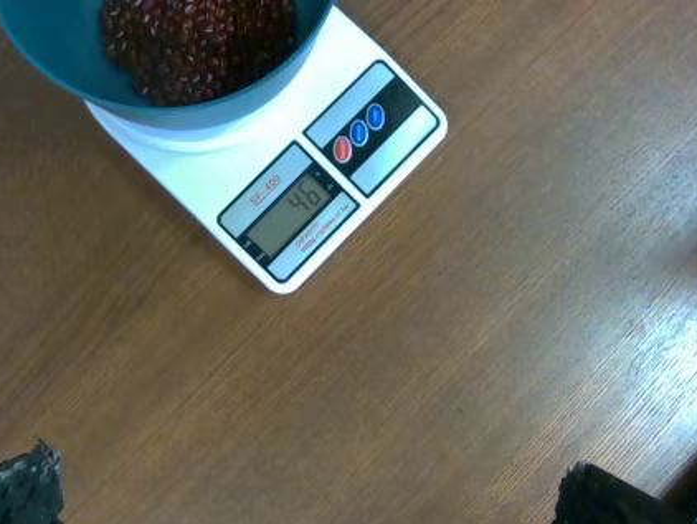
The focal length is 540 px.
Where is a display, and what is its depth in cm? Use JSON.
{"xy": [308, 197], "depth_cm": 32.0}
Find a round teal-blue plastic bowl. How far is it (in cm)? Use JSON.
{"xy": [50, 27], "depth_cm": 27.6}
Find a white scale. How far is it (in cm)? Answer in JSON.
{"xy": [281, 176], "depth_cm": 31.8}
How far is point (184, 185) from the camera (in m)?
0.313
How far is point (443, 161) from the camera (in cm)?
34.2
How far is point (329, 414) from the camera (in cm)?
32.4
